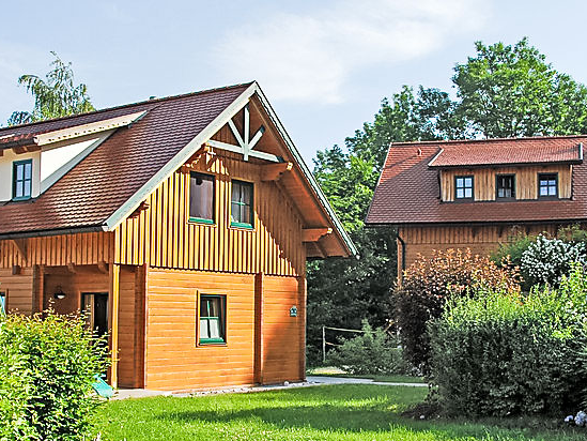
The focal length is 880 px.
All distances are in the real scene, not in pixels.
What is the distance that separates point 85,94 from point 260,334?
2499 cm

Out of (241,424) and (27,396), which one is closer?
(27,396)

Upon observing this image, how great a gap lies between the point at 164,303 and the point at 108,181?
3.01 m

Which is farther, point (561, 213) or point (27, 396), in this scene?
point (561, 213)

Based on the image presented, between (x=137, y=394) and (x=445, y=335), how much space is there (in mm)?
7512

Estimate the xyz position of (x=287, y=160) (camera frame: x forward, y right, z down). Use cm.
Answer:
(2268, -16, -156)

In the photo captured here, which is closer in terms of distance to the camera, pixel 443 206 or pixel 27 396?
pixel 27 396

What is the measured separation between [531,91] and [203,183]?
3369 centimetres

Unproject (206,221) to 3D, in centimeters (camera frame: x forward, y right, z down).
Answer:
(2122, -208, 1)

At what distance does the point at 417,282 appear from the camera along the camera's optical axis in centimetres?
1629

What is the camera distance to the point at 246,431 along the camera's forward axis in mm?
12277

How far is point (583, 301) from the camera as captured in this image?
44.4 ft

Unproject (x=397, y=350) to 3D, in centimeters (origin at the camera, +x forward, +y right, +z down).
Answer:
(2810, 335, 420)

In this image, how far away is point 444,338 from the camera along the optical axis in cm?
1354

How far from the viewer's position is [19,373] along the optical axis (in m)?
8.53

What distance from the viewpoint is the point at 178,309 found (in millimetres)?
20328

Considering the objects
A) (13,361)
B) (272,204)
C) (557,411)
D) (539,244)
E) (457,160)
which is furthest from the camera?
(457,160)

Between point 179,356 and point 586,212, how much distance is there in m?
17.1

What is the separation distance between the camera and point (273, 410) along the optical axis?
1493cm

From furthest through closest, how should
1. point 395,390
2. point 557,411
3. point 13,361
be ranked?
1. point 395,390
2. point 557,411
3. point 13,361

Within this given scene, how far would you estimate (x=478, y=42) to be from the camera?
53.7 m

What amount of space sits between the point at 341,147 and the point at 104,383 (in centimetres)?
3869

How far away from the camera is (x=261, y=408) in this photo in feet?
50.3
